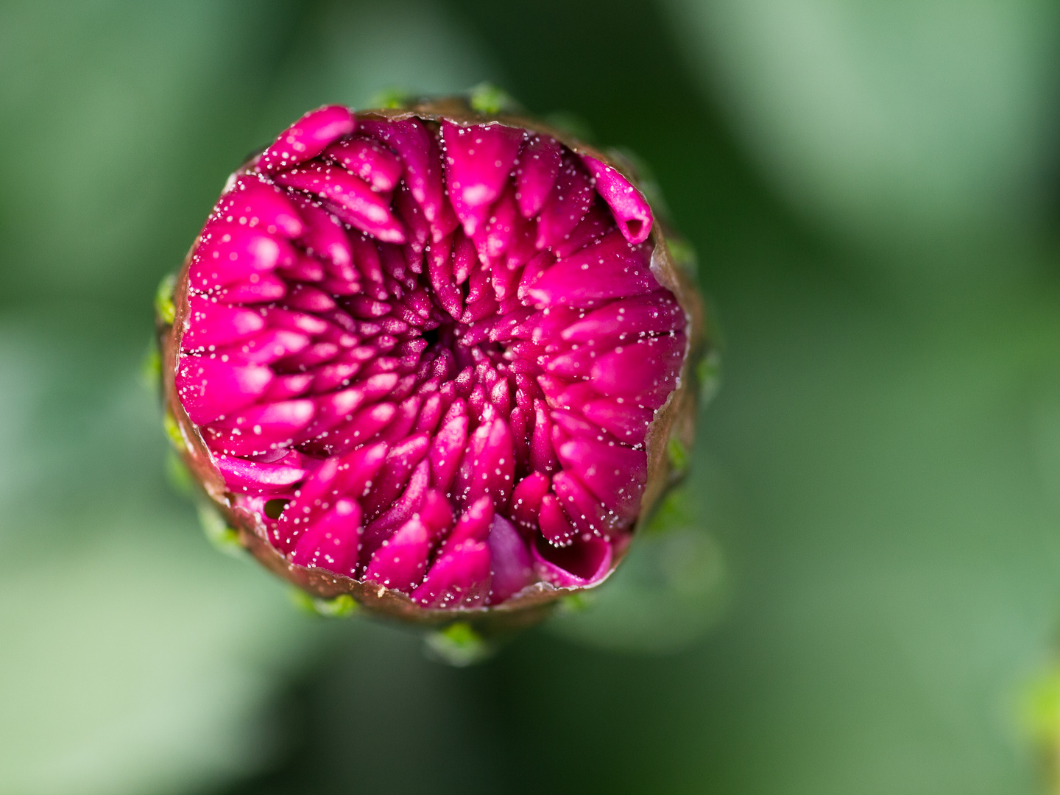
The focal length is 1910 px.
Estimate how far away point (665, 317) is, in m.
0.05
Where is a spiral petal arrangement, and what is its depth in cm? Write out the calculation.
Position in the image: (431, 358)
Endpoints: (195, 246), (668, 475)
Apparent size = sqrt((668 - 195)^2 + (475 - 246)^2) = 526 px
Actual size: about 1.3 cm
Distance = focal length * actual size / apparent size = 1910 * 1.3 / 526 = 4.7 cm
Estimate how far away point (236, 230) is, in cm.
4.8
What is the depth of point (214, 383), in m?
0.05
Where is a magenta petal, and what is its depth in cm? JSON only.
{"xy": [597, 274], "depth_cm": 4.9}
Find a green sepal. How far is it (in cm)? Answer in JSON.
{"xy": [323, 604], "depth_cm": 5.1}
